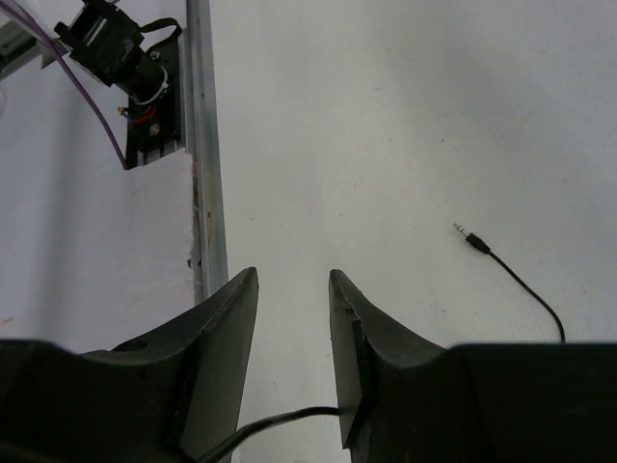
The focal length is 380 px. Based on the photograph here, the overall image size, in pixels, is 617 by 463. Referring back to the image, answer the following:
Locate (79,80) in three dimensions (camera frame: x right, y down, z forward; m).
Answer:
(-0.425, -0.290, 0.691)

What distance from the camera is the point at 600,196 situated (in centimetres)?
28.0

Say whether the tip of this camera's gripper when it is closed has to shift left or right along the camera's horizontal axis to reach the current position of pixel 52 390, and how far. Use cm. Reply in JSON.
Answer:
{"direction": "left", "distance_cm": 1.9}

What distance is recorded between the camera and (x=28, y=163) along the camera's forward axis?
0.675m

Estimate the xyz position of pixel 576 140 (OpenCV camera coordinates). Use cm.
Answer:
(21.5, -7.8, 30.0)

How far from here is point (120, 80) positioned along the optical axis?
50.2 cm

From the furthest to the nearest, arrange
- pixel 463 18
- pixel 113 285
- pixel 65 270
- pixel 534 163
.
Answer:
pixel 65 270 → pixel 113 285 → pixel 463 18 → pixel 534 163

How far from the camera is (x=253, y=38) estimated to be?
20.27 inches

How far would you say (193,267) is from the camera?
1.389 feet

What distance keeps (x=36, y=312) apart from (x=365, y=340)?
602mm

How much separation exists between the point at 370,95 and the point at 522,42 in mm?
146

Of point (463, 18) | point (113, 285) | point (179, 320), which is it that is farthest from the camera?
point (113, 285)

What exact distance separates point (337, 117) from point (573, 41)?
220 mm

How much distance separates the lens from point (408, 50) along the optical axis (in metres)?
0.399

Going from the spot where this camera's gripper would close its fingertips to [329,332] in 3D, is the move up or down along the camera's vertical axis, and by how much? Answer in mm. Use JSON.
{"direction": "down", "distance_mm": 67}

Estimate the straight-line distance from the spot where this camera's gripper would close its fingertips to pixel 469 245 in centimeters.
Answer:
21.1

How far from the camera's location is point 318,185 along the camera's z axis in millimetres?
391

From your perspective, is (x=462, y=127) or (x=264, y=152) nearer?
(x=462, y=127)

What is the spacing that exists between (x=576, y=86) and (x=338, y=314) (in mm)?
331

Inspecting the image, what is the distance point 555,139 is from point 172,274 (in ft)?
1.314

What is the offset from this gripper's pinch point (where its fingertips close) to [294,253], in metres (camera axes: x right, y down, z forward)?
(-0.008, -0.001, 0.226)

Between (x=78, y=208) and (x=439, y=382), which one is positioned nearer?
(x=439, y=382)

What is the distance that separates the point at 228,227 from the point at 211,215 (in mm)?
32

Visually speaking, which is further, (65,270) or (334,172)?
(65,270)

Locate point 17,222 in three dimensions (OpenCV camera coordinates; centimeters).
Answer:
(-48.9, -2.5, 62.6)

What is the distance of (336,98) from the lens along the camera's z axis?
0.418 meters

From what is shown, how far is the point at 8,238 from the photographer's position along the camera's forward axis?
62.3 cm
